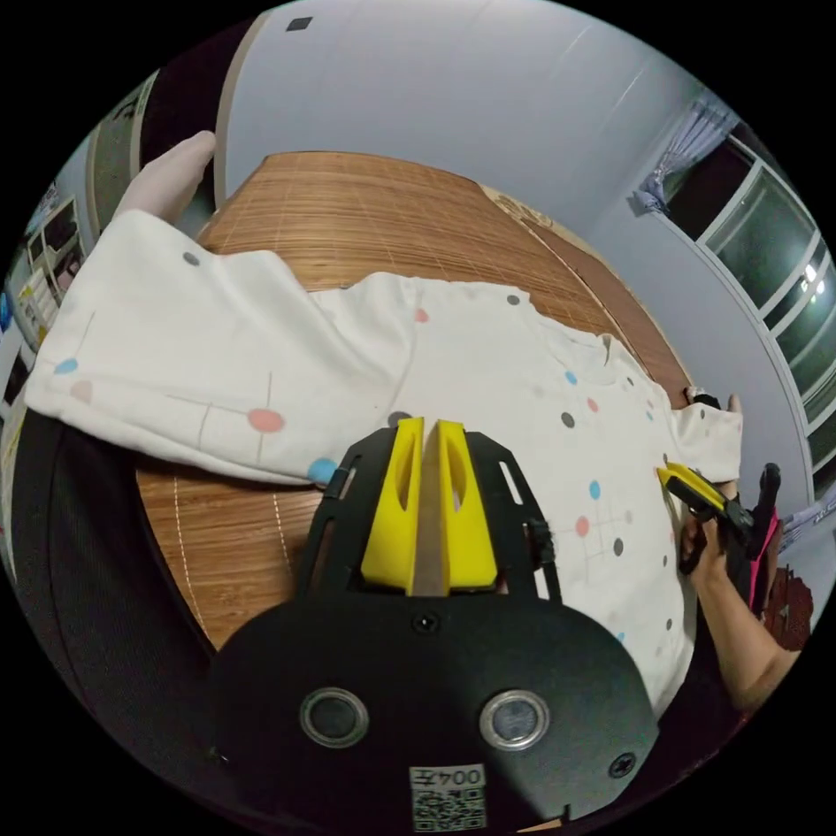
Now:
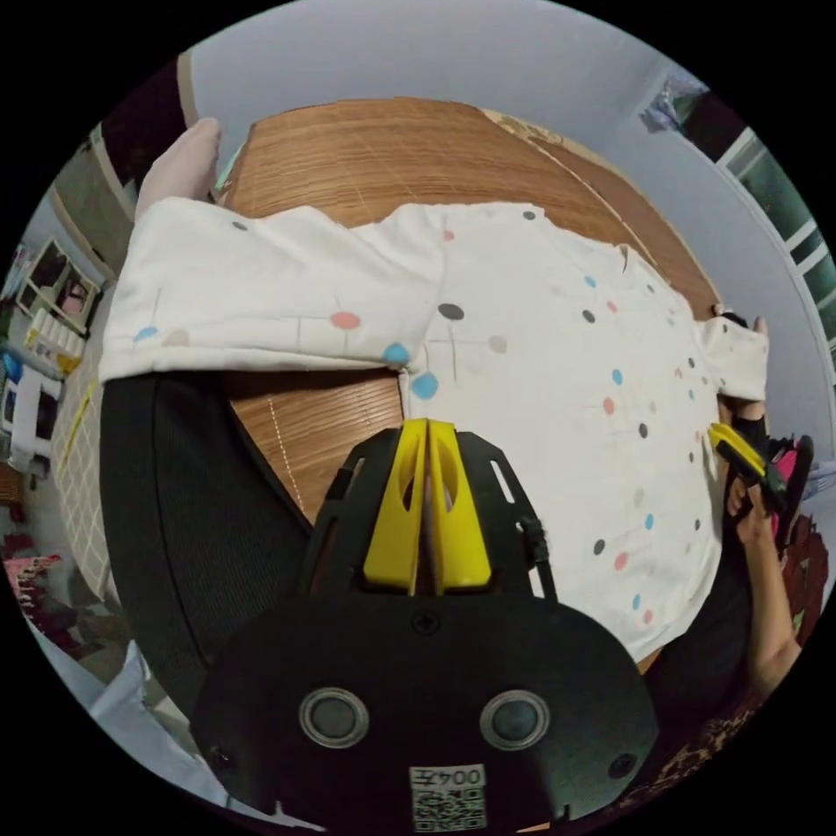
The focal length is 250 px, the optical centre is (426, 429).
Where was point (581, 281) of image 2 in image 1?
[562, 378]
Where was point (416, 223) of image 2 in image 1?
[387, 296]
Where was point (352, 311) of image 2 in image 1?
[277, 403]
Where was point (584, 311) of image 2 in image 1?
[563, 414]
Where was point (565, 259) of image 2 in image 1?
[547, 353]
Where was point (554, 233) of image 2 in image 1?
[537, 321]
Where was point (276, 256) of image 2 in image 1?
[216, 308]
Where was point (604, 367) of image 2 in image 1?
[581, 479]
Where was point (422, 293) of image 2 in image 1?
[375, 390]
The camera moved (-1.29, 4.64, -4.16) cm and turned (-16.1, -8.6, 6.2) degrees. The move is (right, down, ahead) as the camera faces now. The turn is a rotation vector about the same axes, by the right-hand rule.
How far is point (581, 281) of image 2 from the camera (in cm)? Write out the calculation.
Same point in image 1: (562, 378)
Lens distortion: too large to triangulate
Depth: about 28.1 cm
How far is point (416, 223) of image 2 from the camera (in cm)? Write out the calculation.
Same point in image 1: (387, 296)
Lens distortion: too large to triangulate
Depth: about 22.6 cm
